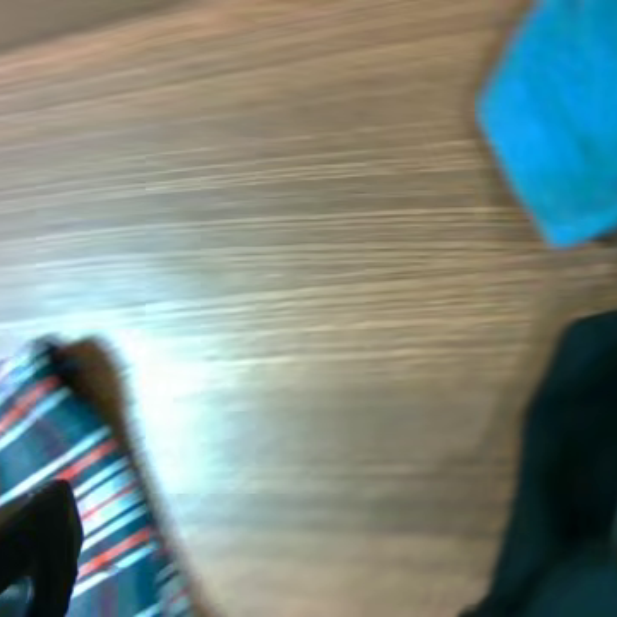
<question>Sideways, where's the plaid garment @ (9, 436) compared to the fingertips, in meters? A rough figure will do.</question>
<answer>0.15 m to the left, more or less.</answer>
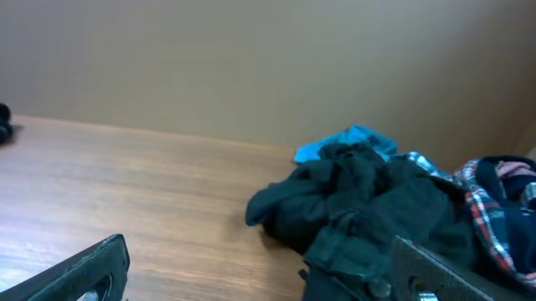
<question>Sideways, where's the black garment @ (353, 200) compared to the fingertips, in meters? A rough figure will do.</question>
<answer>0.09 m to the right, more or less.</answer>
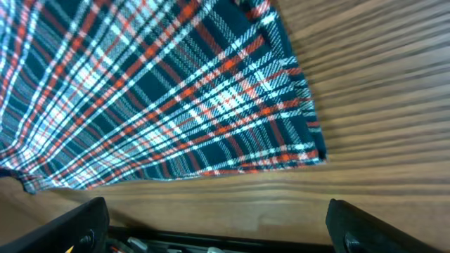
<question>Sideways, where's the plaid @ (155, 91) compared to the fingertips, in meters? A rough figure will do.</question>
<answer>0.05 m to the left, more or less.</answer>
